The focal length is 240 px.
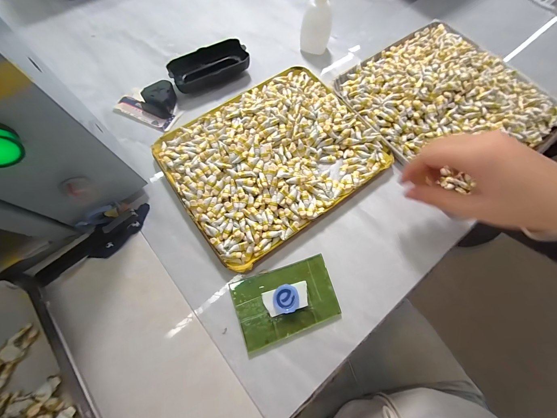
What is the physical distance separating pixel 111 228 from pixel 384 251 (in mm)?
305

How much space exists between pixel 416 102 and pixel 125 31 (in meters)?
0.458

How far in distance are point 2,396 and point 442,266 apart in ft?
3.972

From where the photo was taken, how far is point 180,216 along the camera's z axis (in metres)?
0.285

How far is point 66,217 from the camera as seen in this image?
9.46 inches

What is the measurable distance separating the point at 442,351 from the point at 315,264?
347mm

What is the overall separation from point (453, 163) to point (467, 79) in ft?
0.640

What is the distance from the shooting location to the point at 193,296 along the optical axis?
25.4 centimetres

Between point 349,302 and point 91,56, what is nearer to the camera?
point 349,302

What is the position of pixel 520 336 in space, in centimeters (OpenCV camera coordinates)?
(86.1, 45.5, 85.5)

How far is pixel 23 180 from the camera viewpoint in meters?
0.194

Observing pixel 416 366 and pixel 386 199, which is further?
pixel 416 366

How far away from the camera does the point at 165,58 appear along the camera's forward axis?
1.214 feet

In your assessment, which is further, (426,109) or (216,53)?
(216,53)

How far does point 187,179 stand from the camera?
279 millimetres

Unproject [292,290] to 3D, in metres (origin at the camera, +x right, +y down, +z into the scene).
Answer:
(0.015, 0.085, 0.249)

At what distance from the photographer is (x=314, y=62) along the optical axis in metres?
0.370

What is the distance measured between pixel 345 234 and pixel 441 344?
336mm

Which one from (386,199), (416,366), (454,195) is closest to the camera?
(454,195)

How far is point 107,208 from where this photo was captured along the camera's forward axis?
26.4cm

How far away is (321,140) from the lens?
302 mm

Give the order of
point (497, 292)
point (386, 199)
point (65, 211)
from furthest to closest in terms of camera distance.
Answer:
point (497, 292)
point (386, 199)
point (65, 211)

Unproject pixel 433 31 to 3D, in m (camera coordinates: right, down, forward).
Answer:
(0.241, -0.275, 0.372)
